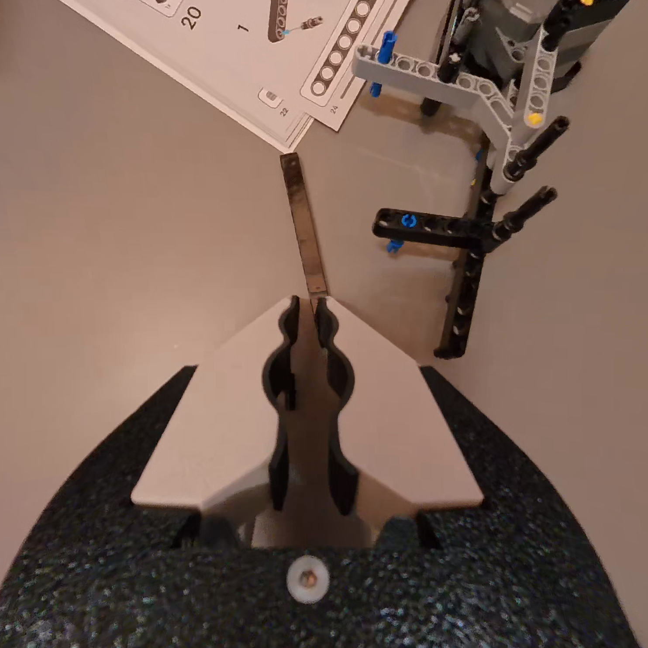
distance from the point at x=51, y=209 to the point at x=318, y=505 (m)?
~0.178 m.

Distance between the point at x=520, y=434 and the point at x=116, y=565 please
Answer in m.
~0.169 m.

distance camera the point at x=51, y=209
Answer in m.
~0.154 m.

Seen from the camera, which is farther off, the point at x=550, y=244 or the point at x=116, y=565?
The point at x=550, y=244.

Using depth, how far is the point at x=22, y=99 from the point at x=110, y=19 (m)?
~0.053 m.

